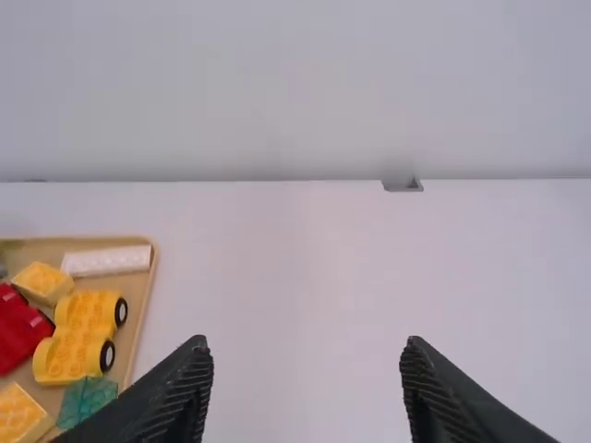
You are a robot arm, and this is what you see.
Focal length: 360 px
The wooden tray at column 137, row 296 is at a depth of 40.1 centimeters.
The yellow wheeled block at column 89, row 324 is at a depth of 34.8 centimeters.
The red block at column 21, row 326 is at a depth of 34.0 centimeters.
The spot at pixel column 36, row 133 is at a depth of 50.4 centimeters.
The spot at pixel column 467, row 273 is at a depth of 46.6 centimeters.
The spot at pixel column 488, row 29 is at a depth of 47.8 centimeters.
